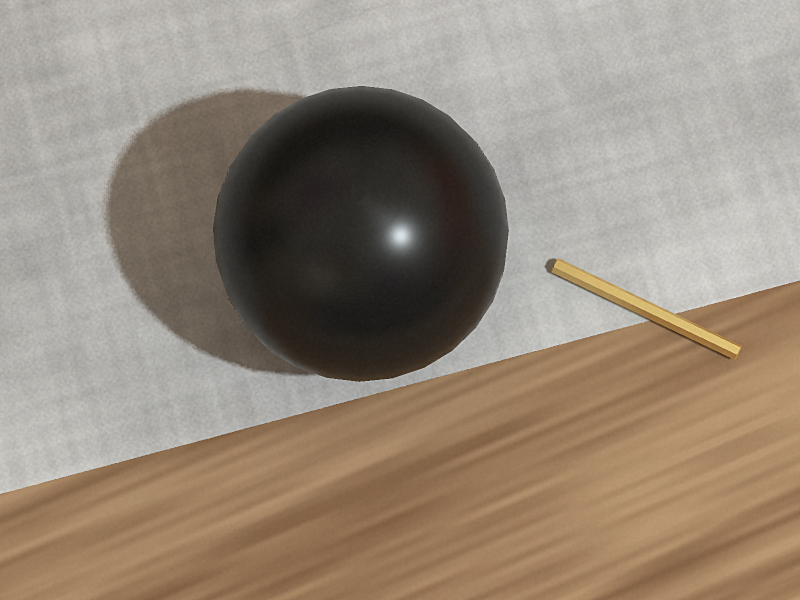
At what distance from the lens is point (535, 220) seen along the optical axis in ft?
1.986

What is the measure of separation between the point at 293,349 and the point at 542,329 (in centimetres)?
7.2

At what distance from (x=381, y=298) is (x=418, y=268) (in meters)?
0.010

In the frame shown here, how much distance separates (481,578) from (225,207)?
4.19 inches

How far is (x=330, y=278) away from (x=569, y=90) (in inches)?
4.09

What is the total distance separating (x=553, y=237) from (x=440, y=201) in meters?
0.068

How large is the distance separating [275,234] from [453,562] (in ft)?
0.313

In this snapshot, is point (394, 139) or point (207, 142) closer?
point (394, 139)

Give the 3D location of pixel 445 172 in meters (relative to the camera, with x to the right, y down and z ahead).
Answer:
(0.010, -0.028, 0.546)

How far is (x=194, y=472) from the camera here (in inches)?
23.29

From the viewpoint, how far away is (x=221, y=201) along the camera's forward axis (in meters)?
0.560

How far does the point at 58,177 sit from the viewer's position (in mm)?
609

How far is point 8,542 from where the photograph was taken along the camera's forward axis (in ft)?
1.929

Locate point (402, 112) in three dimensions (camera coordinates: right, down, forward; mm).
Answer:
(1, -41, 552)

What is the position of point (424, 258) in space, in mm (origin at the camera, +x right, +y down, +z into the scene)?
(5, -9, 541)

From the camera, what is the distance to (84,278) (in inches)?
23.74

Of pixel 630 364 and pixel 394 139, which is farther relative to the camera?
pixel 630 364

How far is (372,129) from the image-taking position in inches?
21.47

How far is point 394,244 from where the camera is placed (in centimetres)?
53.8

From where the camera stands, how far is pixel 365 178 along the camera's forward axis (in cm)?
53.9

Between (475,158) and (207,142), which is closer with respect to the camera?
(475,158)
